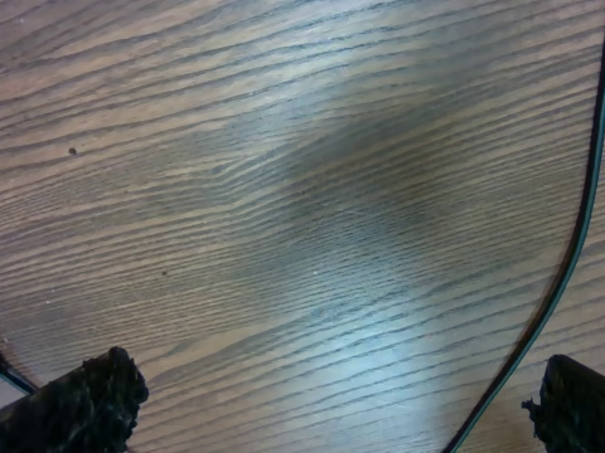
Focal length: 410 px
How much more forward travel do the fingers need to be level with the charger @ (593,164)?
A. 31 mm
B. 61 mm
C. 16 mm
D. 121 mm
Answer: D. 121 mm
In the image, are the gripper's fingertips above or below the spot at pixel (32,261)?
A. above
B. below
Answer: B. below
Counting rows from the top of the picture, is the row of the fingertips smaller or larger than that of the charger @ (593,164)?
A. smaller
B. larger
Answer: B. larger
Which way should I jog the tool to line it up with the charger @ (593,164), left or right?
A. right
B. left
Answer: A. right
